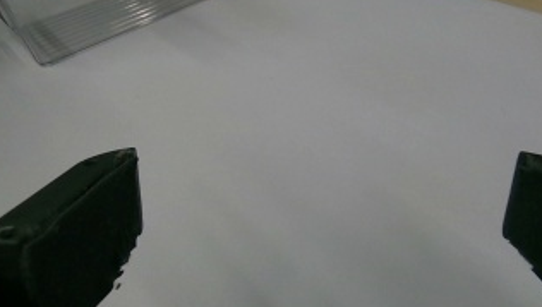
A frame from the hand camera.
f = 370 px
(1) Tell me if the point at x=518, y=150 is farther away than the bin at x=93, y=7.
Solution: No.
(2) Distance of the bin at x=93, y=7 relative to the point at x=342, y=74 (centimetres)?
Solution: 27.4 cm.
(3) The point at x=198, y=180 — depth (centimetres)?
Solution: 23.1 cm.
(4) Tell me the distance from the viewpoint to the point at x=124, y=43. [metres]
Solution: 0.351 m.
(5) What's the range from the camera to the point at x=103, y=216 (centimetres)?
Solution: 7.4 cm.
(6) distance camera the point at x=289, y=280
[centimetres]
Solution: 18.4 cm.
